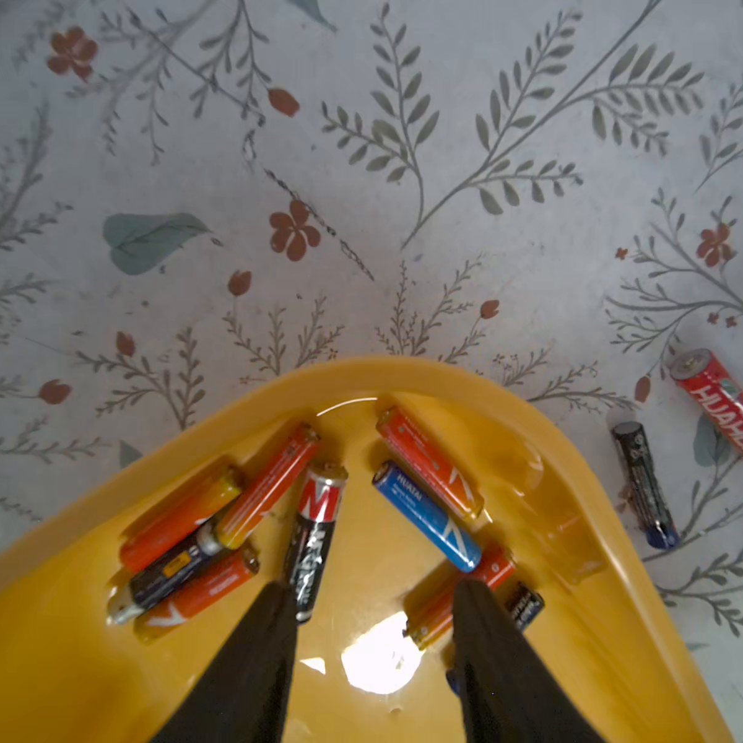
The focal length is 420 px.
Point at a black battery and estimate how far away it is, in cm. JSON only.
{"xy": [646, 485], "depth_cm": 14.5}
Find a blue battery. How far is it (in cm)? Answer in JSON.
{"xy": [425, 517], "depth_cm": 13.8}
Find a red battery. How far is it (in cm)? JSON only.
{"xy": [734, 412], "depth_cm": 14.3}
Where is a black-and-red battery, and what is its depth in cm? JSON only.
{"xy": [315, 533], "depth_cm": 13.5}
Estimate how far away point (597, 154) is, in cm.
13.4
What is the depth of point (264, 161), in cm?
13.0
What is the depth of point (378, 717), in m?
0.147
